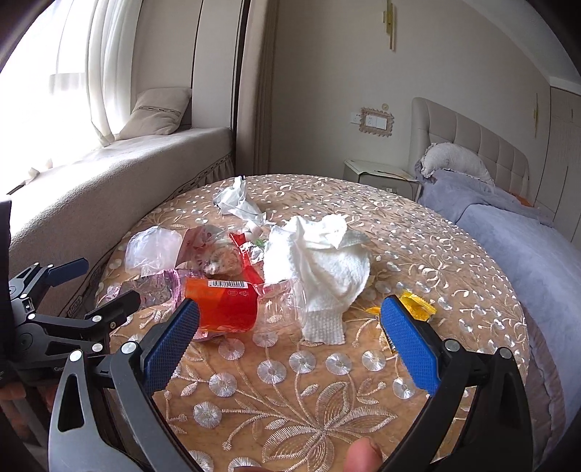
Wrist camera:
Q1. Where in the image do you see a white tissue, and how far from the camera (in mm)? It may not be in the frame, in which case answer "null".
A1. (320,269), 231 millimeters

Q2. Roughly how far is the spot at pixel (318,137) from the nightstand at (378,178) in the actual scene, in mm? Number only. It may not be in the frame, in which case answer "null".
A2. 540

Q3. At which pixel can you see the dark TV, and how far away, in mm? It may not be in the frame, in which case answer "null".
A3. null

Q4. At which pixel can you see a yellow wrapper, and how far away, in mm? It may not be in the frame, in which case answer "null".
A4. (418,305), 200 millimeters

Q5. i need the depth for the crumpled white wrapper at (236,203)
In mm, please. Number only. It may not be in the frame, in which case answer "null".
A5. 402

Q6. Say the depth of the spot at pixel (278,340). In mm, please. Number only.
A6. 202

